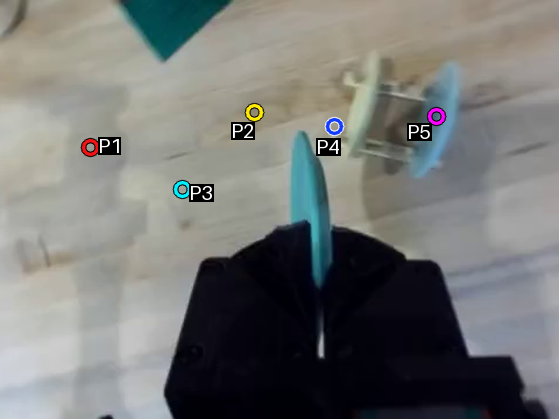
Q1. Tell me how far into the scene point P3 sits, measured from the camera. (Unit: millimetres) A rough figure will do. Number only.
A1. 538

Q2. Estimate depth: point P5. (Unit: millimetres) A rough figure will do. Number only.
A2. 393

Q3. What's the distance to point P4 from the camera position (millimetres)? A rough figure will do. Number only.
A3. 488

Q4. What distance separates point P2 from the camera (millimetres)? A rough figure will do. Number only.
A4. 509

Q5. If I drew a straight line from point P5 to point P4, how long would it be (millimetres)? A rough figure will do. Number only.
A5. 128

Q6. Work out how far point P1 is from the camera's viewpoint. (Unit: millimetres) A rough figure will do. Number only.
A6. 562

